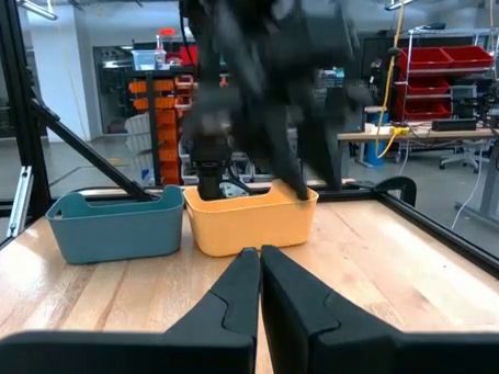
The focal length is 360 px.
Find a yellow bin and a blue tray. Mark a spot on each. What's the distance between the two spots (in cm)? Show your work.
Yellow bin: pixel (252, 221), depth ≈ 54.2 cm
Blue tray: pixel (111, 231), depth ≈ 51.7 cm
Offset in the image plane ≈ 20.9 cm
Depth offset = 54.2 - 51.7 = 2.5 cm
Straight-line distance = √(offset in the image plane² + depth offset²) = √(20.9² + 2.5²) = 21.0 cm
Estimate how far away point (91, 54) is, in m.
4.957
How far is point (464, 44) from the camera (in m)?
3.944
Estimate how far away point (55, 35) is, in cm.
483.3
